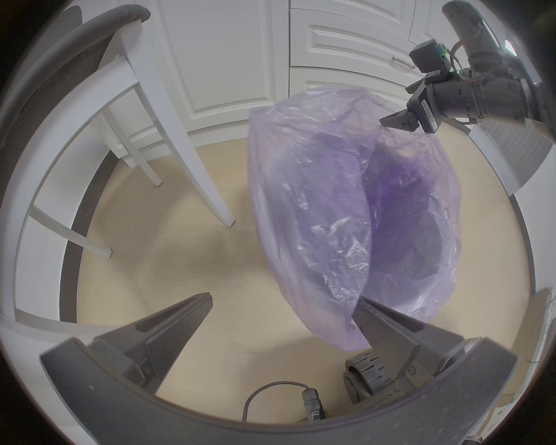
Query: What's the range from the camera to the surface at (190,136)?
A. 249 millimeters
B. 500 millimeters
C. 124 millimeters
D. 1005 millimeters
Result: B.
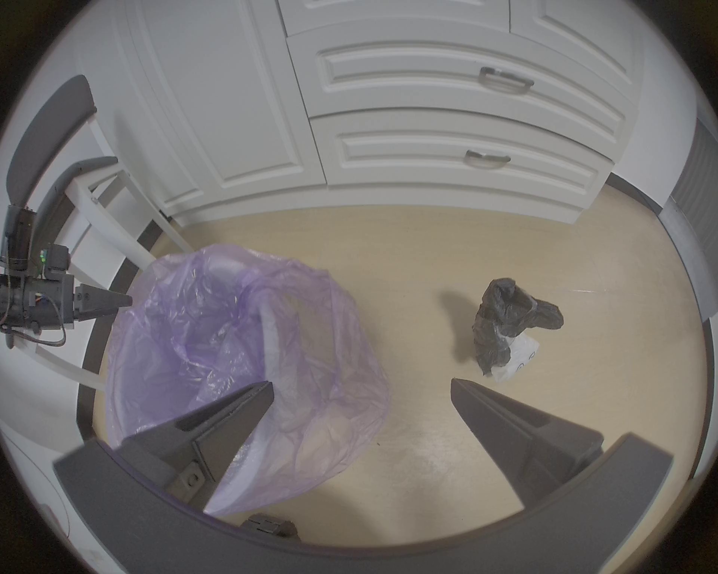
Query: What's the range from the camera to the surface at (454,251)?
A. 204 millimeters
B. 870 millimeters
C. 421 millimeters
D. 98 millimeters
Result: C.
